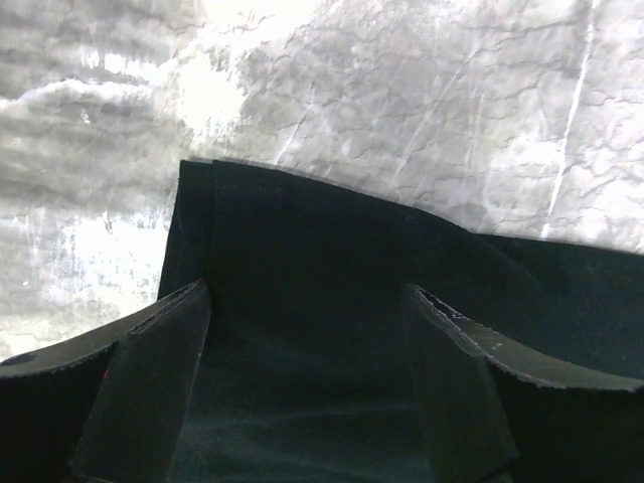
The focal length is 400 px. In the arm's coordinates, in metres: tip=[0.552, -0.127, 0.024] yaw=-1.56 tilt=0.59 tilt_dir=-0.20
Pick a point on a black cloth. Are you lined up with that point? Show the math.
Black cloth: pixel (331, 231)
Going straight down, the gripper lands at: (301, 276)
Gap right in the image ≈ 0.012 m
Gap up in the image ≈ 0.019 m
Image right, in the arm's axes = (cos(yaw), sin(yaw)) = (cos(-1.56), sin(-1.56)) = (0.011, -1.000)
Image up, in the arm's axes = (-sin(yaw), cos(yaw)) = (1.000, 0.011)
Move = gap right · image right + gap up · image up = 0.012 · (0.011, -1.000) + 0.019 · (1.000, 0.011) = (0.019, -0.012) m
New position = tip + move = (0.552, -0.127) + (0.019, -0.012) = (0.571, -0.139) m
Distance to move = √(0.019² + (-0.012)²) = 0.022 m
Lined up (within 0.02 m)? 0.022 ≥ 0.02, so no
